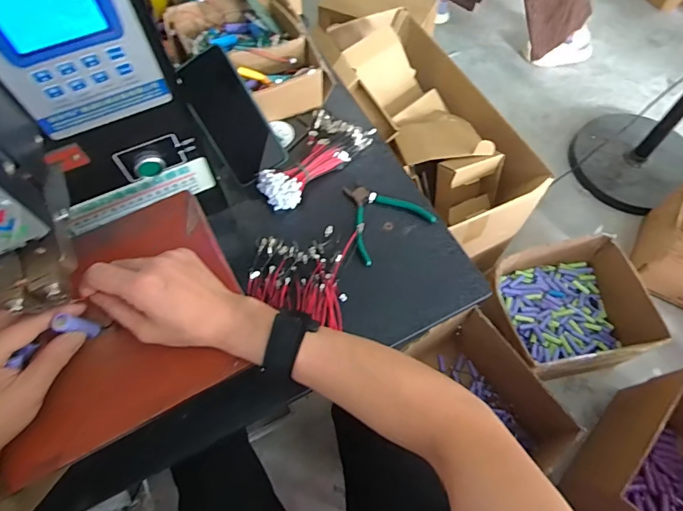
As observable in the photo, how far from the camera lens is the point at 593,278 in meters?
1.273

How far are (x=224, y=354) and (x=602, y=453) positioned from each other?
113.4cm

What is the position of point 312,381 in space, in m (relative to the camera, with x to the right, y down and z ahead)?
(-0.024, 0.102, 0.350)

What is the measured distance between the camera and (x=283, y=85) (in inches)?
23.49

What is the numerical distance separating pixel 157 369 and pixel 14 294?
12.2 centimetres

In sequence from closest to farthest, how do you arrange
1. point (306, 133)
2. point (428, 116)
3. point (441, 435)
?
point (441, 435) → point (306, 133) → point (428, 116)

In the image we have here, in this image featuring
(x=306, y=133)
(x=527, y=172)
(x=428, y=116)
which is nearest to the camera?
(x=306, y=133)

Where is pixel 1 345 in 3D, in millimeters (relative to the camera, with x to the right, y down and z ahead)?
(-253, 67, 321)

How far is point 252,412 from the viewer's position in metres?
0.480

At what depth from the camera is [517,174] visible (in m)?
1.057

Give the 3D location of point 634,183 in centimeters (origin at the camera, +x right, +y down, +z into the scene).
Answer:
(107.6, -26.4, 158.4)

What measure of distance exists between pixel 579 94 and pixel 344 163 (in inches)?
67.83

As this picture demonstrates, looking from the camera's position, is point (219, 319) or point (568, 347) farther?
point (568, 347)

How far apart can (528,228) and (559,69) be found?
1031 mm

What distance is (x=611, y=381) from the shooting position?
4.131 feet

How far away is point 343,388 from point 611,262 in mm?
1148

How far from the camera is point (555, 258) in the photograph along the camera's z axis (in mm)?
1222

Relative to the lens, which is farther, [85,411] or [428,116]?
[428,116]

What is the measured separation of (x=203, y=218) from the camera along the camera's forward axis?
1.457 feet

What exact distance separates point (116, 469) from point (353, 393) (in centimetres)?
29.8

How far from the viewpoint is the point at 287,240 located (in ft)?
1.849

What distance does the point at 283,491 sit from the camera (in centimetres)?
115.5
